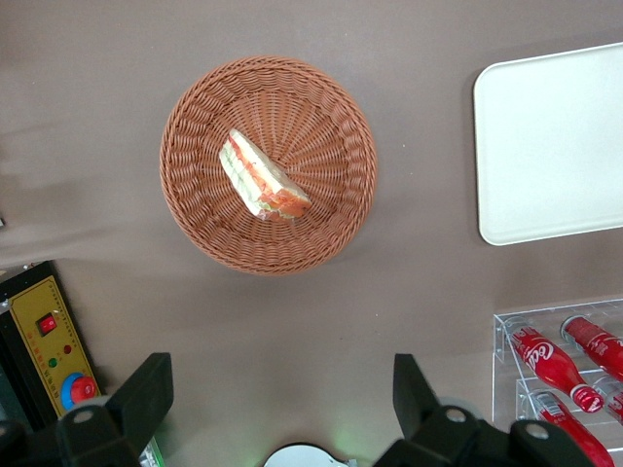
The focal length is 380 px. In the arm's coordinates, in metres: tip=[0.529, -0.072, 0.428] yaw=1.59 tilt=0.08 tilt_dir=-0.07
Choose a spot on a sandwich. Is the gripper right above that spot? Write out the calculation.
Sandwich: pixel (261, 179)
Where the gripper would land: (305, 209)
Error right in the image ≈ -0.051 m
Error up in the image ≈ 0.050 m
Image right, in the arm's axes = (cos(yaw), sin(yaw)) = (cos(1.59), sin(1.59)) = (-0.019, 1.000)
Image up, in the arm's axes = (-sin(yaw), cos(yaw)) = (-1.000, -0.019)
Move = error right × image right + error up × image up = -0.051 × (-0.019, 1.000) + 0.050 × (-1.000, -0.019) = (-0.049, -0.052) m
Target = tip + move = (0.529, -0.072) + (-0.049, -0.052) = (0.480, -0.124) m
Length of the move = √((-0.049)² + (-0.052)²) = 0.071 m
Lined up (within 0.02 m)? 0.071 ≥ 0.02, so no
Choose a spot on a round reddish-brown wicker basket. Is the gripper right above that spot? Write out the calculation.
Round reddish-brown wicker basket: pixel (321, 244)
Where the gripper would land: (305, 209)
Error right in the image ≈ 0.022 m
Error up in the image ≈ -0.051 m
Image right, in the arm's axes = (cos(yaw), sin(yaw)) = (cos(1.59), sin(1.59)) = (-0.019, 1.000)
Image up, in the arm's axes = (-sin(yaw), cos(yaw)) = (-1.000, -0.019)
Move = error right × image right + error up × image up = 0.022 × (-0.019, 1.000) + (-0.051) × (-1.000, -0.019) = (0.051, 0.023) m
Target = tip + move = (0.529, -0.072) + (0.051, 0.023) = (0.580, -0.049) m
Length of the move = √(0.051² + 0.023²) = 0.056 m
Lined up (within 0.02 m)? 0.056 ≥ 0.02, so no
